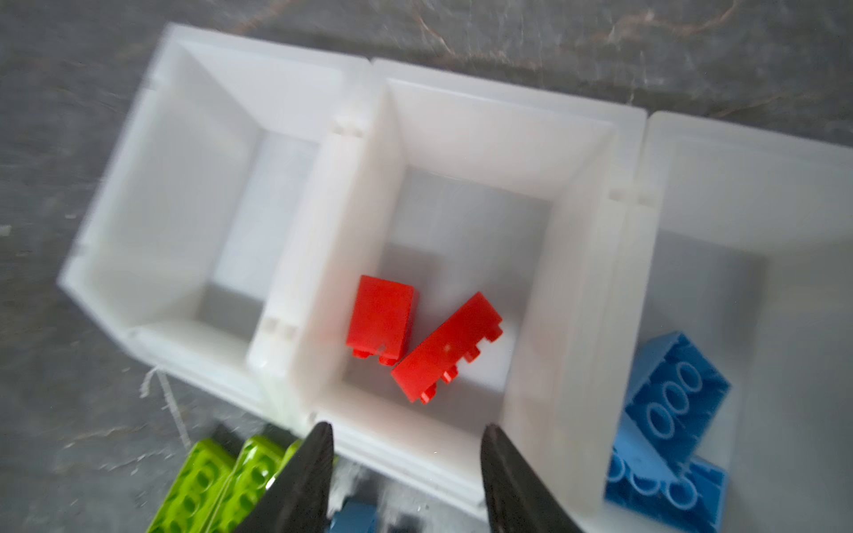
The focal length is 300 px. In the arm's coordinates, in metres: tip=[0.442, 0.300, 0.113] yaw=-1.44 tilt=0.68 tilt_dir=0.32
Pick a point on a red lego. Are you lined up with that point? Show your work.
Red lego: at (428, 365)
Spot straight below the gripper: (425, 394)
Gap right in the picture ≈ 0.001 m
Gap up in the picture ≈ 0.014 m
Picture right, in the arm's axes = (cos(yaw), sin(yaw)) = (cos(-1.44), sin(-1.44)) = (0.130, -0.991)
Picture up, in the arm's axes = (-sin(yaw), cos(yaw)) = (0.991, 0.130)
Move = gap right × picture right + gap up × picture up = 0.001 × (0.130, -0.991) + 0.014 × (0.991, 0.130) = (0.014, 0.001) m
New position = tip + move = (0.442, 0.300) + (0.014, 0.001) = (0.456, 0.301) m
Length of the move = √(0.014² + 0.001²) = 0.014 m
Lined up (within 0.02 m)? 0.014 < 0.02, so yes
